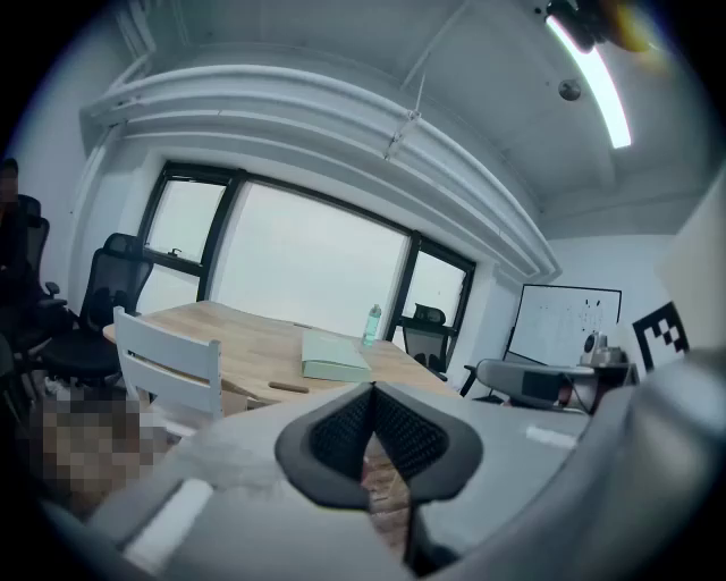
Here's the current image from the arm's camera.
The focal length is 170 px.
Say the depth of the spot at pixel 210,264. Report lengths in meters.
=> Roughly 1.054 m
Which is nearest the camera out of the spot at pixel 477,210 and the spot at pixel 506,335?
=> The spot at pixel 477,210
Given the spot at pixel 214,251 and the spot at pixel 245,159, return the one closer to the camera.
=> The spot at pixel 245,159
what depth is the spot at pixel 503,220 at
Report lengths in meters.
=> Roughly 1.190 m
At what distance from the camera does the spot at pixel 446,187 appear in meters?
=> Roughly 1.095 m
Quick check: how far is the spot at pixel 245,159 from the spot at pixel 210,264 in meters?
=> Roughly 0.847 m
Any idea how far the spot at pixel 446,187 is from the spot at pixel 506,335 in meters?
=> Roughly 1.945 m
